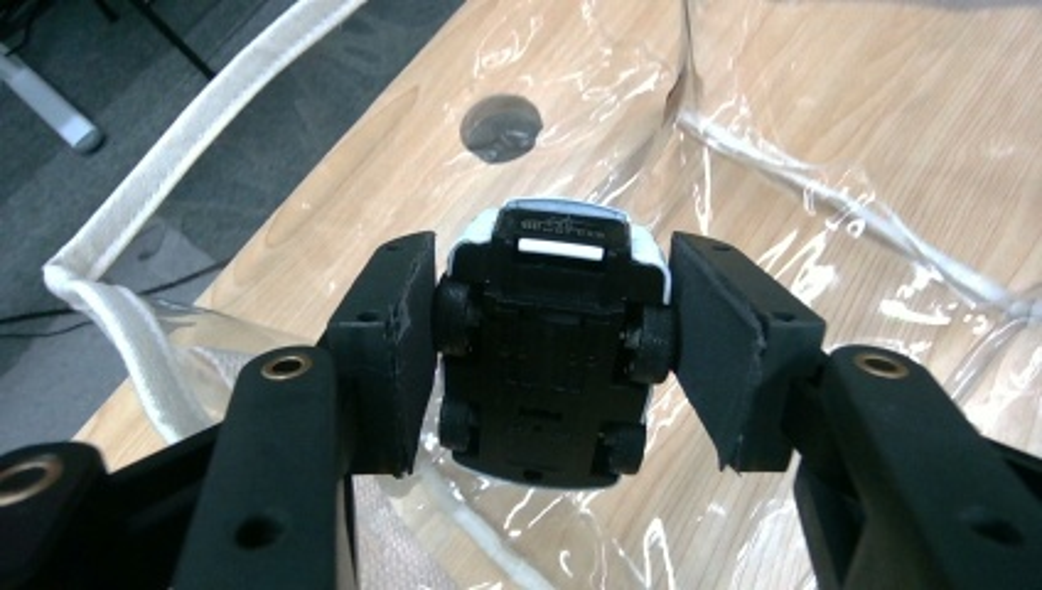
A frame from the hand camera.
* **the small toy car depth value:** 10 centimetres.
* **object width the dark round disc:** 5 centimetres.
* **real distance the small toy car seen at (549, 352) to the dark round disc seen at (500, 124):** 25 centimetres.
